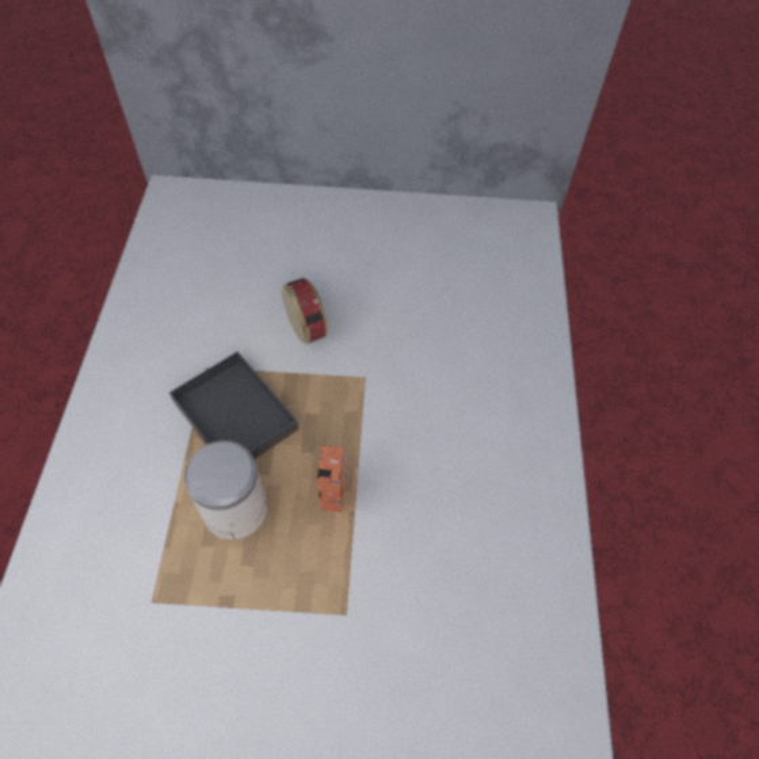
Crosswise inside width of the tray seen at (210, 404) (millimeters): 99
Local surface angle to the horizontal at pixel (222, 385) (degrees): 0
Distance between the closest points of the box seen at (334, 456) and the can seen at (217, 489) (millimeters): 63
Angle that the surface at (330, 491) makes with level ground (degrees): 90
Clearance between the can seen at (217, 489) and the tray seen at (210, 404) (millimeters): 8
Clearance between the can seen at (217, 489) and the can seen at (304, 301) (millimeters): 196
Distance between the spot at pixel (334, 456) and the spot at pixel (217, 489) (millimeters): 127
